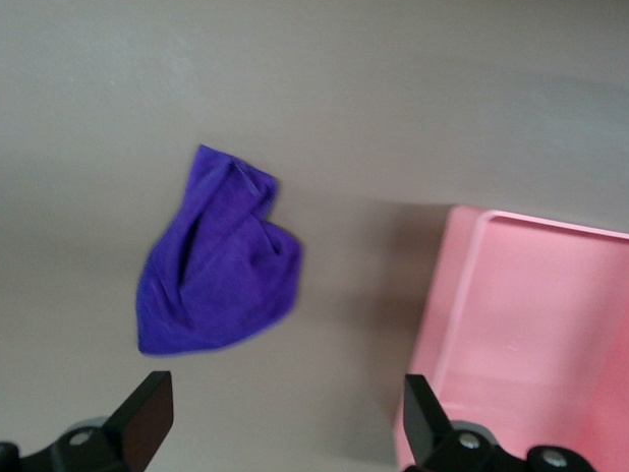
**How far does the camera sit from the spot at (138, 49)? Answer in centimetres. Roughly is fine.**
39

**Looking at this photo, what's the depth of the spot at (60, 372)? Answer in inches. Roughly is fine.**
19

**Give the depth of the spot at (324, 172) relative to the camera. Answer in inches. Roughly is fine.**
16

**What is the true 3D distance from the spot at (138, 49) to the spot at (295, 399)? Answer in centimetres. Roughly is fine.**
43

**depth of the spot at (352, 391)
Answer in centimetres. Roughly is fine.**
48

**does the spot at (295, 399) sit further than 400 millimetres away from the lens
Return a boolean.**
true

